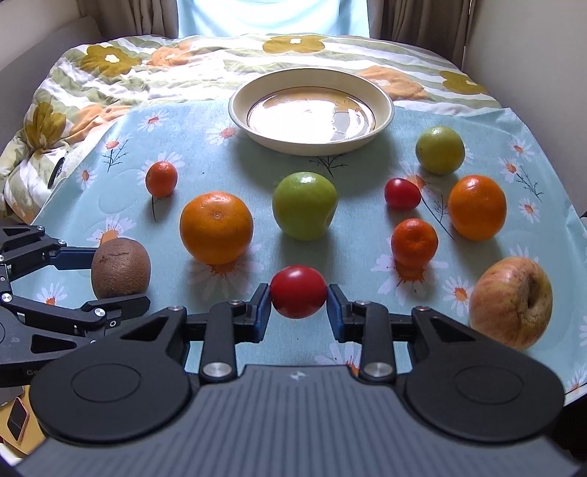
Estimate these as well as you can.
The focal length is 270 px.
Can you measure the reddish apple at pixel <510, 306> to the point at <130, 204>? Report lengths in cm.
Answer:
35.2
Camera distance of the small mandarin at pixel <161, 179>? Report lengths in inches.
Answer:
9.7
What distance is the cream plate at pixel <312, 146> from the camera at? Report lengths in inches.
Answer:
10.0
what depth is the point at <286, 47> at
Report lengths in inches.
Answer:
37.3
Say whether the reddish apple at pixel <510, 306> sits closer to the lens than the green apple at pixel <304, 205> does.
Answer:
yes
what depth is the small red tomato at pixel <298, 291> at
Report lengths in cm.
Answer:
13.2
